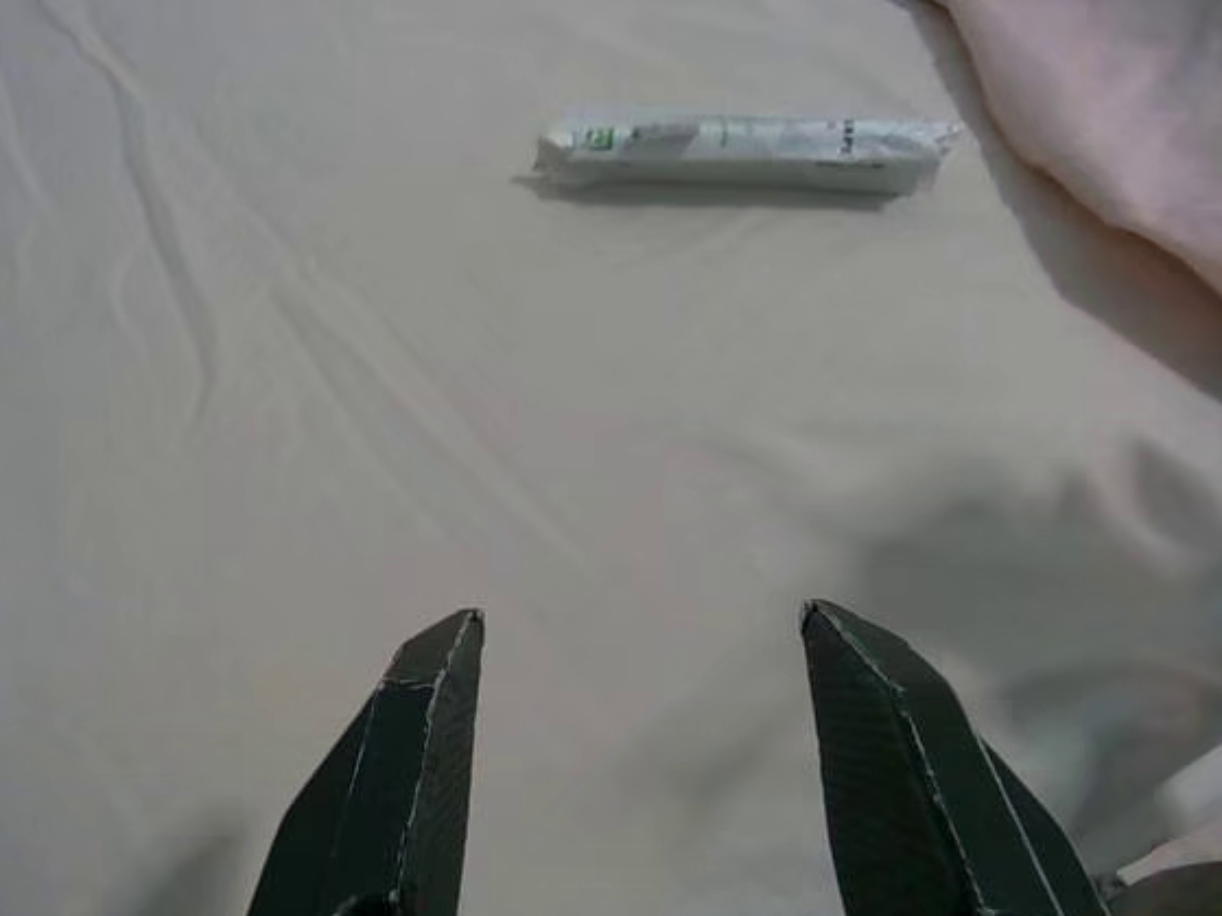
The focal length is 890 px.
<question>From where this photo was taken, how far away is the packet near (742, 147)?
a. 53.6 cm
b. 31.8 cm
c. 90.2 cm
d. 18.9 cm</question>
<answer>b.</answer>
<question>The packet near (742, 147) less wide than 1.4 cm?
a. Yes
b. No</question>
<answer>b.</answer>
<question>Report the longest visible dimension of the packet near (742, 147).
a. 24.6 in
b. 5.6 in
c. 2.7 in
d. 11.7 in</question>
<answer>b.</answer>
